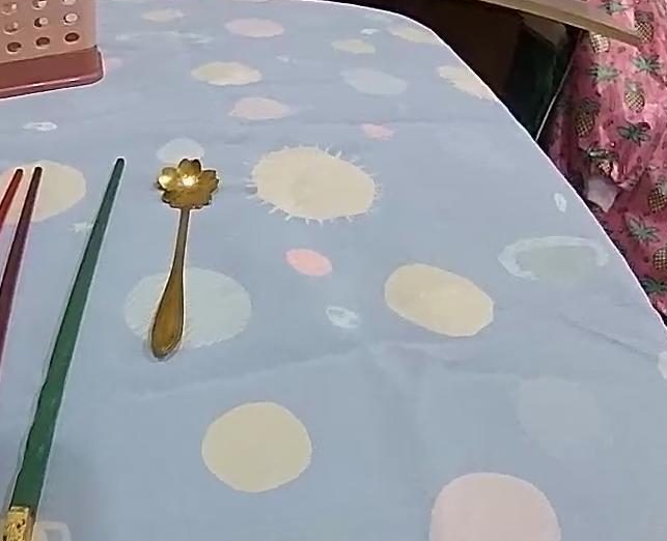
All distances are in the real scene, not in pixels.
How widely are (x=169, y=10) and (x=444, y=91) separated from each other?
0.841 feet

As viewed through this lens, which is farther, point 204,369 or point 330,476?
point 204,369

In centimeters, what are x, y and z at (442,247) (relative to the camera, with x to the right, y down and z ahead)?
(5.2, -1.2, 30.3)

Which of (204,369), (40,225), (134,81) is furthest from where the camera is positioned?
(134,81)

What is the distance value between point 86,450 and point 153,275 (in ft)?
0.290

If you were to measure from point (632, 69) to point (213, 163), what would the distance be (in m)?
0.793

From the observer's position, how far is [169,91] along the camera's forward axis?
1.293 ft

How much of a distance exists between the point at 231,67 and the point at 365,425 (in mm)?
305

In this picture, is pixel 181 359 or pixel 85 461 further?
pixel 181 359

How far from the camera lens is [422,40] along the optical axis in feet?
1.846

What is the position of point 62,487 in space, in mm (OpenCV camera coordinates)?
(-82, 65, 176)

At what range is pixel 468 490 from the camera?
7.93 inches

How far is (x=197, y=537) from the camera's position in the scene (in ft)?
0.566

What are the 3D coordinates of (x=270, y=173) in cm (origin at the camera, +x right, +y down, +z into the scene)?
(-3.1, -5.0, 32.7)

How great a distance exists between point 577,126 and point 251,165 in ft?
2.353

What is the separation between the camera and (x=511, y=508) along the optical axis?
0.199 meters

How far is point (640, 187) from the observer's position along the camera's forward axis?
2.969 feet

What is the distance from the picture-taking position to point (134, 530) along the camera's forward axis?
0.558ft

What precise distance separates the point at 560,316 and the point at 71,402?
8.28 inches

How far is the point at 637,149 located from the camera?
0.869 metres

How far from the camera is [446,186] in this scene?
0.350 m

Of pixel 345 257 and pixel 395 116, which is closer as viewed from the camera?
pixel 345 257

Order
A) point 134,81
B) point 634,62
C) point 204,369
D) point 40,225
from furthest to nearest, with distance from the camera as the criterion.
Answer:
point 634,62, point 134,81, point 40,225, point 204,369
